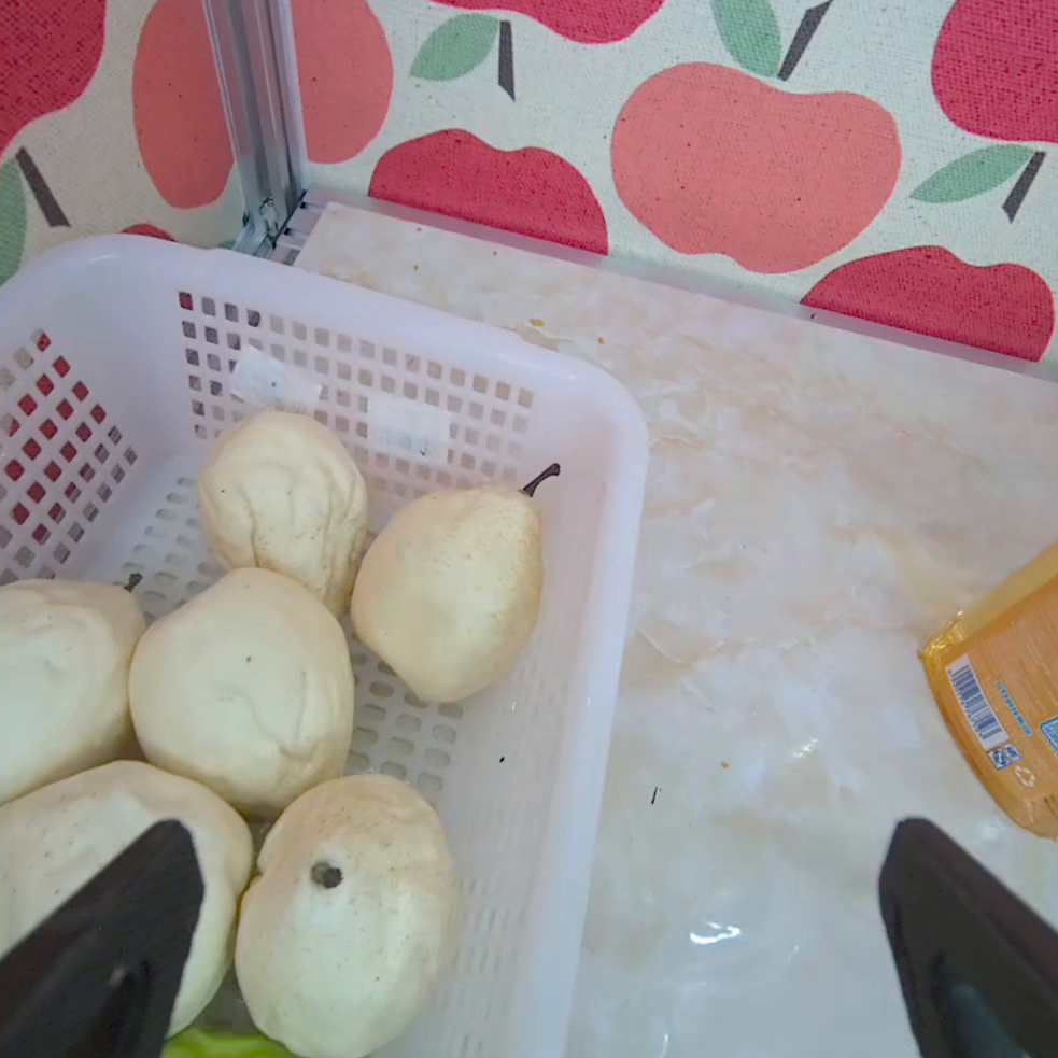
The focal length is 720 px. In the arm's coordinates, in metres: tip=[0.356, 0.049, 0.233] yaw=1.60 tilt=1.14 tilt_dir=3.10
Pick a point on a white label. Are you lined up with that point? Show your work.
White label: pixel (972, 701)
Spot straight below the gripper: (475, 963)
Offset right in the image ≈ 0.226 m
Offset up in the image ≈ 0.099 m
Image right, in the arm's axes = (cos(yaw), sin(yaw)) = (cos(1.60), sin(1.60)) = (-0.029, 1.000)
Image up, in the arm's axes = (-sin(yaw), cos(yaw)) = (-1.000, -0.029)
Move = offset right × image right + offset up × image up = 0.226 × (-0.029, 1.000) + 0.099 × (-1.000, -0.029) = (-0.106, 0.223) m
Goal = tip + move = (0.356, 0.049) + (-0.106, 0.223) = (0.250, 0.272) m
Length of the move = √((-0.106)² + 0.223²) = 0.247 m
Lined up (within 0.02 m)? 0.247 ≥ 0.02, so no
